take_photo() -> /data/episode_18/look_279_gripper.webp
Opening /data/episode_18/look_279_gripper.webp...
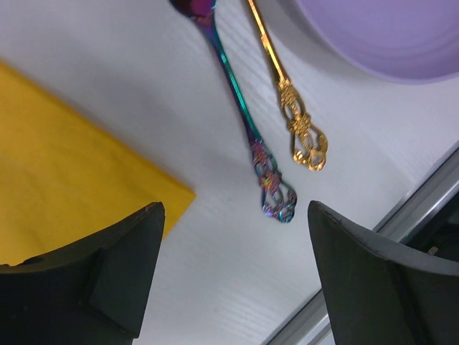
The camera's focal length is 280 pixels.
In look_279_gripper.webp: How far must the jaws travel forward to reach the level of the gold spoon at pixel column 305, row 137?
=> about 53 mm
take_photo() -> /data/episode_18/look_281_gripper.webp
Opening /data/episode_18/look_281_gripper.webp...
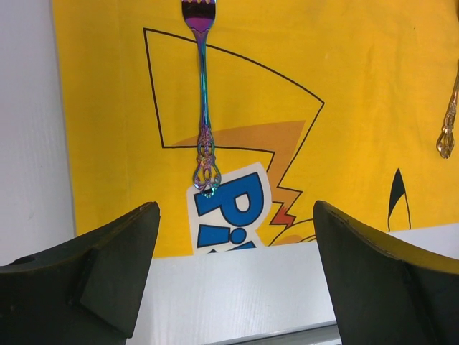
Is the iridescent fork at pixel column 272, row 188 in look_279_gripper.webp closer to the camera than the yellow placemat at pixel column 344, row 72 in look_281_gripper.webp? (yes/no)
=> yes
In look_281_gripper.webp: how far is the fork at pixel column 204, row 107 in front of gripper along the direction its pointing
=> about 113 mm
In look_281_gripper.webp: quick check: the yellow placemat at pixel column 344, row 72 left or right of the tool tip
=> right
